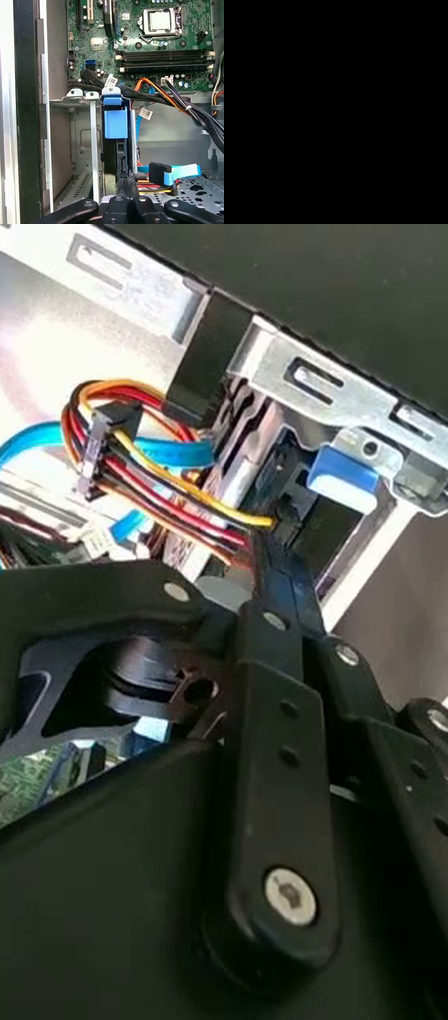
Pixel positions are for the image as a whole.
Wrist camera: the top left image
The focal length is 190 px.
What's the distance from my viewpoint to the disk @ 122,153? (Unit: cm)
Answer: ~18 cm
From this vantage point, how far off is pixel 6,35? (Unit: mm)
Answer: ~343 mm
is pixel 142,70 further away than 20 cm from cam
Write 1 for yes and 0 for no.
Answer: 1
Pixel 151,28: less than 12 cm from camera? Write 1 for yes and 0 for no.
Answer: 0
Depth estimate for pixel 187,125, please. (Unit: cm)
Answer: ~32 cm
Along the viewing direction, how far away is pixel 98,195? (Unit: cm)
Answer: ~17 cm
